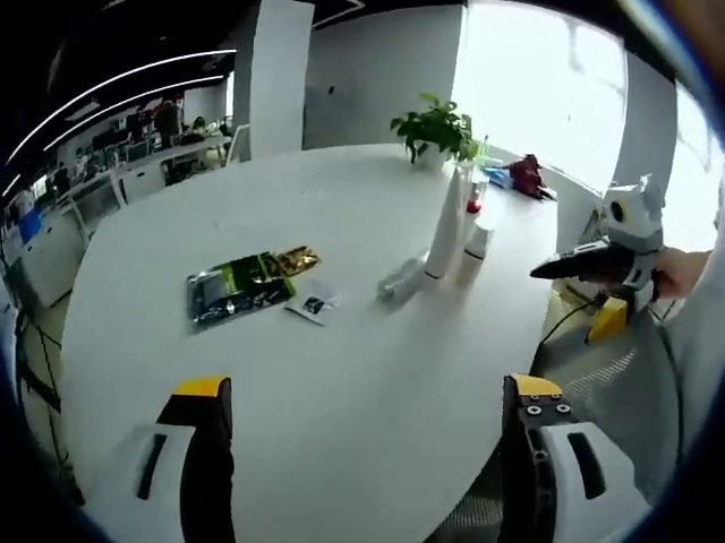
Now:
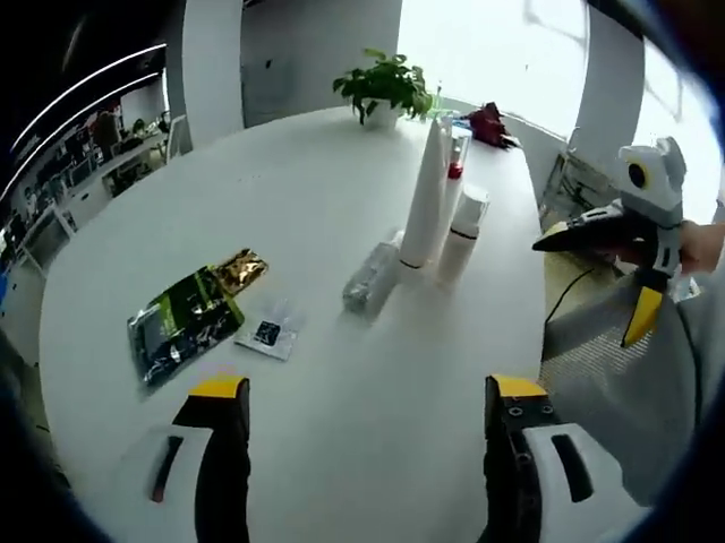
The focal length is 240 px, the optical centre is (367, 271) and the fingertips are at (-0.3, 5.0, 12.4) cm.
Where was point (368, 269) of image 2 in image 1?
[399, 274]
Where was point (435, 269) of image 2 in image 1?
[451, 281]
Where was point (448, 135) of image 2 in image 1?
[467, 178]
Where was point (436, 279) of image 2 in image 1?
[452, 289]
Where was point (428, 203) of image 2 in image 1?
[449, 229]
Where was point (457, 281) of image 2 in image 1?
[467, 293]
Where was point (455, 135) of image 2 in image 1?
[476, 179]
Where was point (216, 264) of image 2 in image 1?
[278, 252]
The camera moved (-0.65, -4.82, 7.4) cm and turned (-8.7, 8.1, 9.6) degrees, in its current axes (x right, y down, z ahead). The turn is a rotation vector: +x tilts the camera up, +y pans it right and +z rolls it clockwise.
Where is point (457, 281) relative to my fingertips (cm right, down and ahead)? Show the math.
Match in image 1: (467, 293)
Lens distortion: small
With the camera's turn undone = (467, 293) rotated by (8.7, -8.1, -9.6) degrees = (429, 243)
Shift in y = 243 - 281 = -38 px
Pixels from centre = 243 - 271 = -28 px
Depth = (focal length · move down - pixels from centre · move ahead) / shift = (240 · (-4.82) - (-28) · 7.4) / (-38) = (-1156.8 - (-207.2)) / (-38) = -949.6 / (-38) = 25.0 cm
Right of the camera ≈ 9.9 cm
Down from the camera ≈ 1.1 cm
Offset = (right, down, depth) - fingertips = (9.9, 1.1, 25.0) - (-0.3, 5.0, 12.4) = (10.2, -3.9, 12.6) cm
Between the fingers? no
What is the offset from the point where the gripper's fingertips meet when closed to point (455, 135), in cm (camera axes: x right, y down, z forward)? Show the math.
Match in image 1: (476, 179)
Lens distortion: noticeable, but triangulation still works here
With the camera's turn undone = (476, 179) rotated by (8.7, -8.1, -9.6) degrees = (424, 125)
Shift in x = 424 - 455 = -31 px
Pixels from centre = 424 - 367 = 57 px
Depth = (focal length · move right - pixels from centre · move ahead) / shift = (240 · (-0.65) - 57 · 7.4) / (-31) = (-156 - 421.8) / (-31) = -577.8 / (-31) = 18.6 cm
Right of the camera ≈ 8.2 cm
Down from the camera ≈ -12.6 cm
Offset = (right, down, depth) - fingertips = (8.2, -12.6, 18.6) - (-0.3, 5.0, 12.4) = (8.5, -17.6, 6.2) cm
Between the fingers? no
